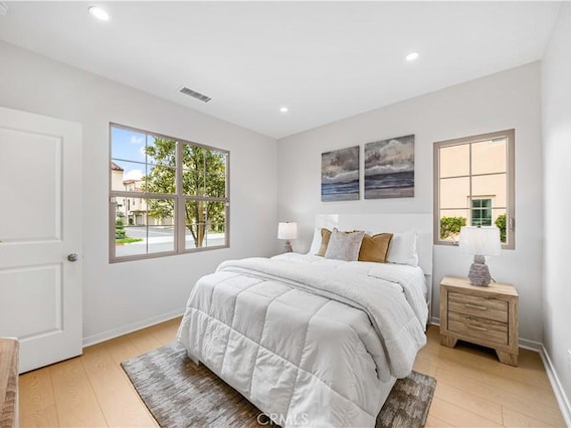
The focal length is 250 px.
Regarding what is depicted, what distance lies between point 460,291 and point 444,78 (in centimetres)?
216

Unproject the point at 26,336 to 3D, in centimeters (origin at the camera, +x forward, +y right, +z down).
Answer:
(201, -207, 98)

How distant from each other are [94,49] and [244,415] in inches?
121

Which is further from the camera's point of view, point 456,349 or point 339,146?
point 339,146

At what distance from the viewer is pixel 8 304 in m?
1.96

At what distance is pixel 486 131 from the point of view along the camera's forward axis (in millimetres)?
2578

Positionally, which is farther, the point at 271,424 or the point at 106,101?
the point at 106,101

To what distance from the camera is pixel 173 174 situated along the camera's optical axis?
3203 mm

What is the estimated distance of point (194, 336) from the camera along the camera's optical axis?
2020 millimetres

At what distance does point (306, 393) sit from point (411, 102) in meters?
3.20

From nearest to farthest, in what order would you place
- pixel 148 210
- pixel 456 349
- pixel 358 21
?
pixel 358 21 → pixel 456 349 → pixel 148 210

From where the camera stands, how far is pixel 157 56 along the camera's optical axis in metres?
2.27

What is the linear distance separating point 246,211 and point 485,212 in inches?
121

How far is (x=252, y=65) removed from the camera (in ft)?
7.90

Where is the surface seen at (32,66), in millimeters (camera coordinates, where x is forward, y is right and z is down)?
(2192, -2208, -1285)

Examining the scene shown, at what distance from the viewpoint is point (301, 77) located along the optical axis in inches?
103

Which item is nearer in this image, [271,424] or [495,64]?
[271,424]

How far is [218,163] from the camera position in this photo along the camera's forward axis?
3.70 metres

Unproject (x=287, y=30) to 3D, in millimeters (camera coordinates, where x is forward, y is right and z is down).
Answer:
(1951, 11, -1430)

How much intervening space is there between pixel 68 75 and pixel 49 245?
1.60 meters

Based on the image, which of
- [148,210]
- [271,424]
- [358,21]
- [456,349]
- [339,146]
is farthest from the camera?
[339,146]

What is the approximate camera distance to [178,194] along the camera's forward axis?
127 inches

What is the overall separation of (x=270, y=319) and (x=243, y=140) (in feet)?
10.2
